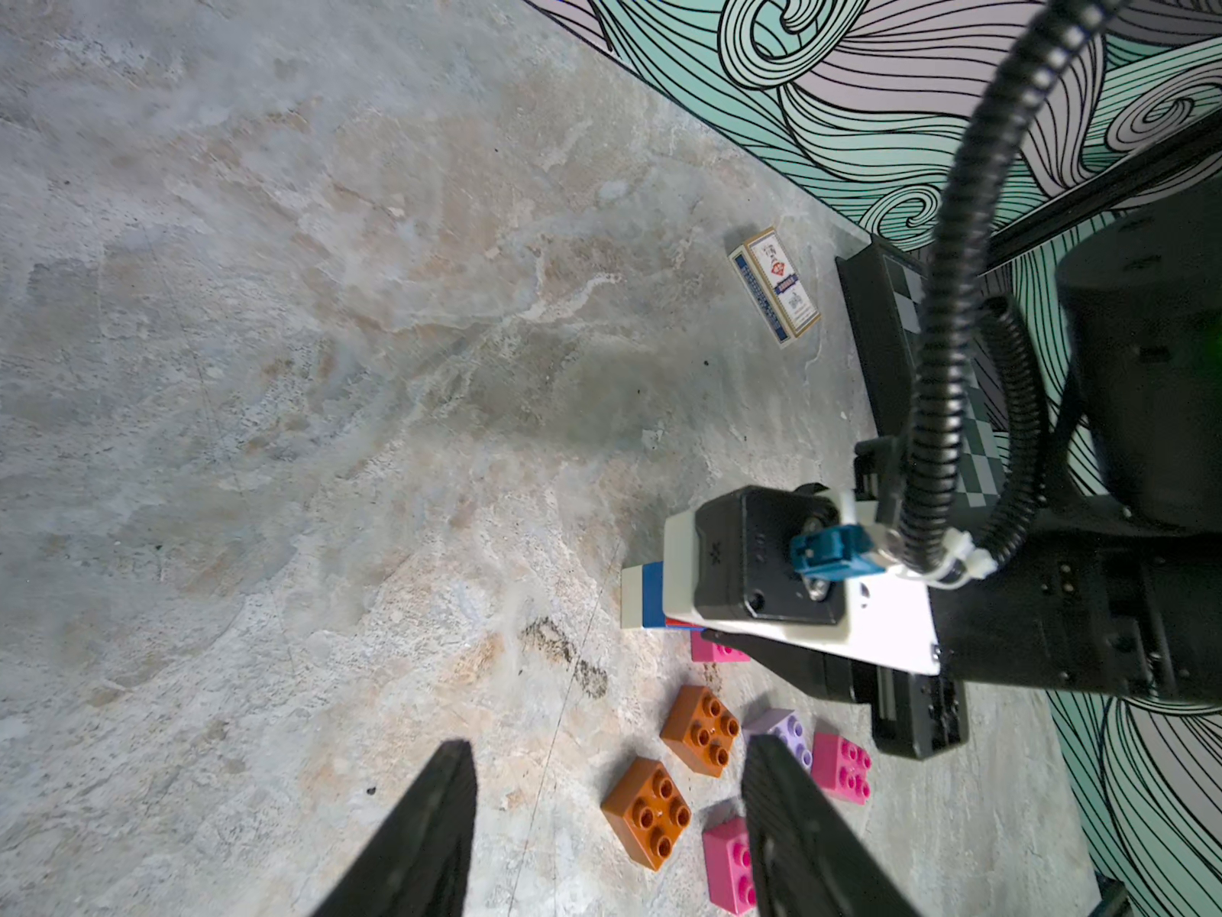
**Wider than 5 centimetres? I mean the orange brick @ column 644, row 807.**
No.

